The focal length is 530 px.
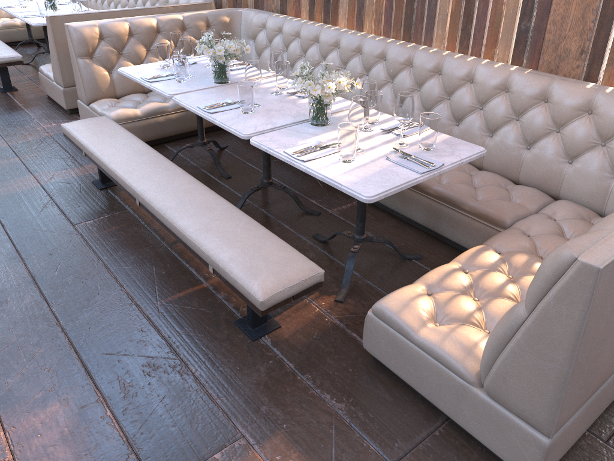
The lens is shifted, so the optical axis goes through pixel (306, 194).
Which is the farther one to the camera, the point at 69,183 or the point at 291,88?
the point at 69,183

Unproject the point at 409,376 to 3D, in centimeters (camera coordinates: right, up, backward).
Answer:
(38, -67, -196)

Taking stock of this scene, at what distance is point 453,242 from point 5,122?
3893 mm

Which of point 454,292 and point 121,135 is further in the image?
point 121,135

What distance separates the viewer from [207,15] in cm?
472

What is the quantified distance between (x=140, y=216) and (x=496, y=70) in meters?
2.26

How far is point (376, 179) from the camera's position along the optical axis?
6.98ft

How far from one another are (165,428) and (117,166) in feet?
4.92

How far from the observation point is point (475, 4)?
10.7 feet

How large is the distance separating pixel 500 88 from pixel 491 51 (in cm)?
34

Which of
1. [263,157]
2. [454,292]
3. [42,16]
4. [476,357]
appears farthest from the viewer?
[42,16]

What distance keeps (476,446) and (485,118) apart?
1897mm

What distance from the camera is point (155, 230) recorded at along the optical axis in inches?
120

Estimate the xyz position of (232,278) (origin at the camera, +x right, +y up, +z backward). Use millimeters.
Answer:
(-286, -322, -2033)

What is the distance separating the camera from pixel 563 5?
2.85 m

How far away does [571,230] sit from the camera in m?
2.51

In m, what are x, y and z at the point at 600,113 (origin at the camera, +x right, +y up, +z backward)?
(1.46, 0.41, -2.64)

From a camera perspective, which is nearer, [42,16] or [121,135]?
[121,135]

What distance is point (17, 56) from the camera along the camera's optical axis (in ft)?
16.9

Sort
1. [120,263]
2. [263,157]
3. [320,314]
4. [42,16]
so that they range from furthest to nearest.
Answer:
[42,16] > [263,157] > [120,263] > [320,314]

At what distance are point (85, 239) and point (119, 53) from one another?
196 cm

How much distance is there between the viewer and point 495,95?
3074 millimetres

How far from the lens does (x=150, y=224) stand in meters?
3.10
